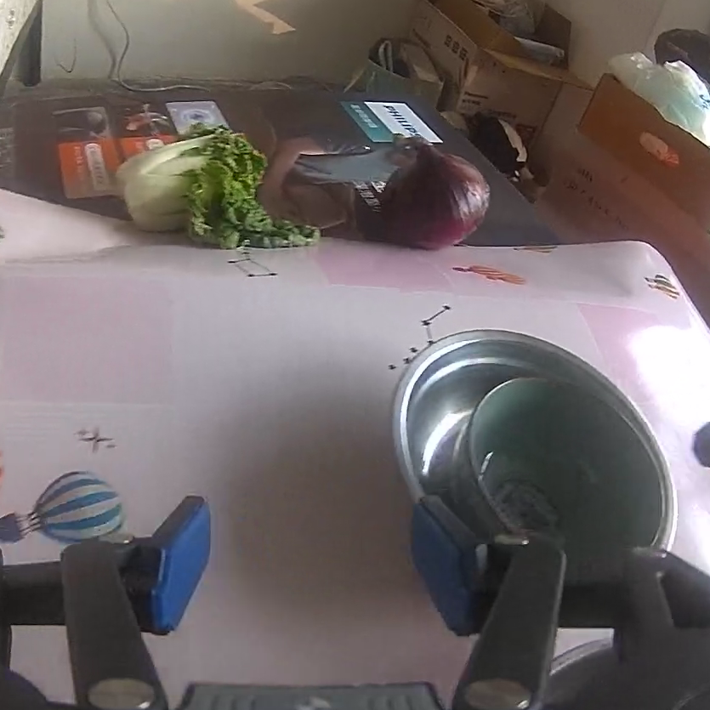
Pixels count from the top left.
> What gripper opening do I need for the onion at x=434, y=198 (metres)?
Around 0.087 metres
